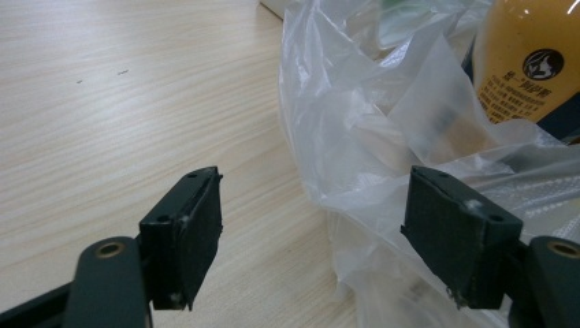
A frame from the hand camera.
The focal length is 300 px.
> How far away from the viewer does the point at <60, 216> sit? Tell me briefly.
From the viewpoint of this photo, the point at <60, 216> is 6.4 inches away.
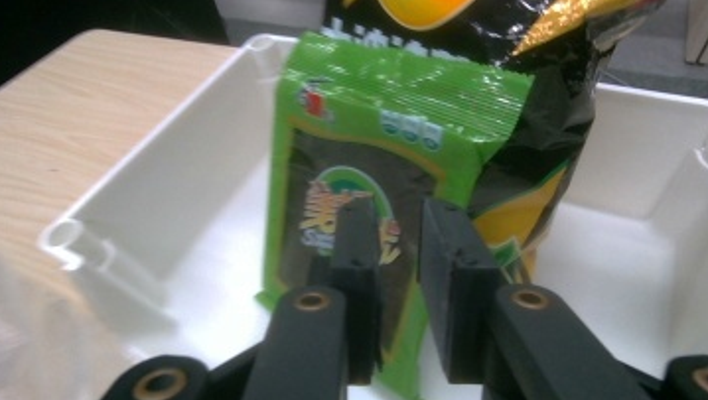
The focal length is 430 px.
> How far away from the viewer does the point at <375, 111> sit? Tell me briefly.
From the viewpoint of this photo, the point at <375, 111> is 6.8 inches away.
